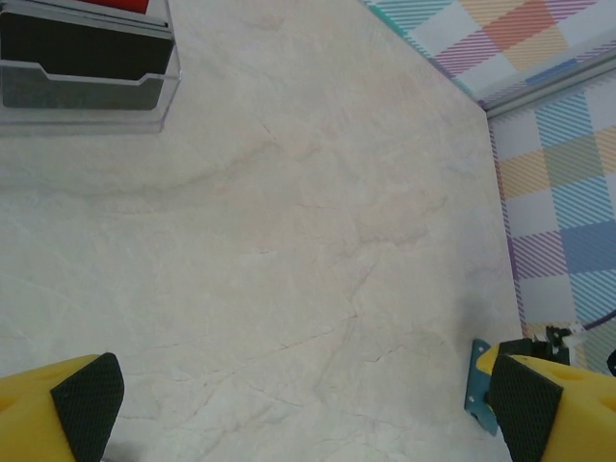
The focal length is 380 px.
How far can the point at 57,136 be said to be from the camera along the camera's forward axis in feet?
0.739

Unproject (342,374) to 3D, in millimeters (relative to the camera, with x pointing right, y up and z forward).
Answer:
(37, -133, 351)

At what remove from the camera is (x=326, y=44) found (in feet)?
1.450

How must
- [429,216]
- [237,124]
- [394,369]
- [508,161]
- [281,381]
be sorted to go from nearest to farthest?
1. [281,381]
2. [237,124]
3. [394,369]
4. [429,216]
5. [508,161]

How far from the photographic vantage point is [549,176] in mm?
765

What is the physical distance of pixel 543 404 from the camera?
0.073 metres

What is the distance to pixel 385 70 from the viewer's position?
52.8 centimetres

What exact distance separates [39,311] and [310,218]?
8.92 inches

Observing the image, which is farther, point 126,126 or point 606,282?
point 606,282

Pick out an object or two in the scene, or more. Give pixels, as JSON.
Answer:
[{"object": "clear tray", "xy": [166, 91]}]

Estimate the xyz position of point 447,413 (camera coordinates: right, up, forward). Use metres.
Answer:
(0.177, -0.222, 0.460)

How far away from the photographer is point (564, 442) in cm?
6.8

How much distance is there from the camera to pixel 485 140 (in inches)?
30.21

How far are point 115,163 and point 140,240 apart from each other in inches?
2.09

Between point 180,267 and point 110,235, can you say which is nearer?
point 110,235

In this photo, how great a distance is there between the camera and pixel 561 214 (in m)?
0.740

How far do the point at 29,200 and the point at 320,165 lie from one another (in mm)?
253

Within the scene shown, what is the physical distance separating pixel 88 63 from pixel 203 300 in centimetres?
16.4
